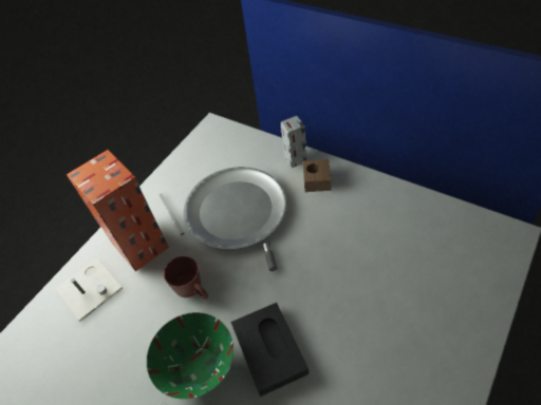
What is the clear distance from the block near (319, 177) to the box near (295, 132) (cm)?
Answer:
2.5
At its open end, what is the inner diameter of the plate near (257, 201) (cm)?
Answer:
24.0
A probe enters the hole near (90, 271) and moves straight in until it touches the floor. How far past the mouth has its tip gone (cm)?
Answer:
0.6
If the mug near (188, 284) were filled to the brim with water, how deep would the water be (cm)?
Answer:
5.8
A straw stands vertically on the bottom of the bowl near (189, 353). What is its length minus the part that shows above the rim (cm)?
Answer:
6.6
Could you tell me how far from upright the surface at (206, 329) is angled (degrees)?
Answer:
34
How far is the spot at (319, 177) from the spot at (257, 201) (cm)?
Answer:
16.2
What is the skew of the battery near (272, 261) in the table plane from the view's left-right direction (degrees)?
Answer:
77
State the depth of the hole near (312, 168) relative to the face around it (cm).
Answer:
2.3
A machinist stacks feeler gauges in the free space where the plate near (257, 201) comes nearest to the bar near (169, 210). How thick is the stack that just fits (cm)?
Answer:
1.5
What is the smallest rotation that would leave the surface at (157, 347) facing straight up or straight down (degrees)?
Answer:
56
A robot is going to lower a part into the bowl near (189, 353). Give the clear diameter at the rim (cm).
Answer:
15.9
